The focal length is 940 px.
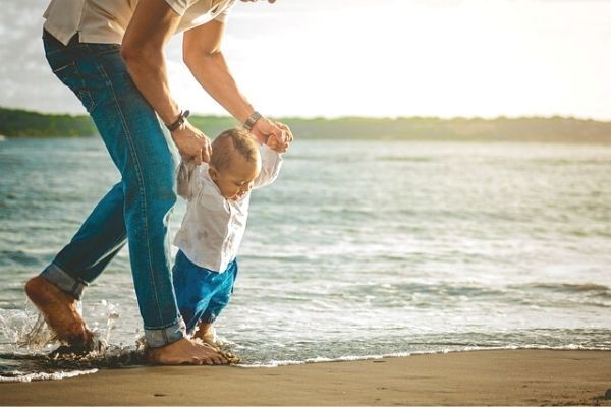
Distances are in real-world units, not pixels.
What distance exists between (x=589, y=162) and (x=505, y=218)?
25.4 metres

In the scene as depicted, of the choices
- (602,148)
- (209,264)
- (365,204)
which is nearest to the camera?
(209,264)

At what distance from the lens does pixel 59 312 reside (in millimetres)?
4016

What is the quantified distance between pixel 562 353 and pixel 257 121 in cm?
178

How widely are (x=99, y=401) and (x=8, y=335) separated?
1.63 meters

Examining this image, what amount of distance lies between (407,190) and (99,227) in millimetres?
20683

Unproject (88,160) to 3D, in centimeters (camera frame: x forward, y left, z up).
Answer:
(3556, 826, 164)

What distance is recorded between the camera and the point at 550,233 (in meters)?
13.4

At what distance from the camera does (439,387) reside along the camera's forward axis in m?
3.42

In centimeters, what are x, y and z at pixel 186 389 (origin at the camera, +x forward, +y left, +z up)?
(324, 41, -64)

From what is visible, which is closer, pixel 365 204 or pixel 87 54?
pixel 87 54

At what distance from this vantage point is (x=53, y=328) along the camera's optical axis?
159 inches

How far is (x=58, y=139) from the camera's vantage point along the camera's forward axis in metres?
66.0

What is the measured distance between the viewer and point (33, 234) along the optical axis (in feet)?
38.7

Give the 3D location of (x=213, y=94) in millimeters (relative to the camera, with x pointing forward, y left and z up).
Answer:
(4293, 423, 502)

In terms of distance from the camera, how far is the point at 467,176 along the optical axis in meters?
32.0

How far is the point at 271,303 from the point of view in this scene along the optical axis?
242 inches

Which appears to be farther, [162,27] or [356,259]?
[356,259]

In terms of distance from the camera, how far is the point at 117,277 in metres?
7.55

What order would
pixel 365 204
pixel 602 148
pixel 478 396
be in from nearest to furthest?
pixel 478 396 < pixel 365 204 < pixel 602 148

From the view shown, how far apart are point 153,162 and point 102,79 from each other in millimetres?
373

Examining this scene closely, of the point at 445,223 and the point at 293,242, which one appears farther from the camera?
the point at 445,223

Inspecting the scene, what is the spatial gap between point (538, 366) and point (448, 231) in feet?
31.1
